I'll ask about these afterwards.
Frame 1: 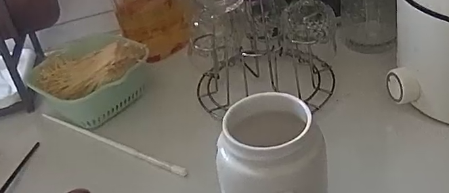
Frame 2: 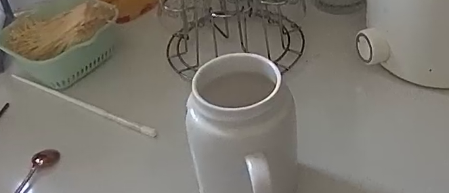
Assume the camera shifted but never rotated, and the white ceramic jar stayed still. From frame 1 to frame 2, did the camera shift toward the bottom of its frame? Yes
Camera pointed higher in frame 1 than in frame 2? Yes
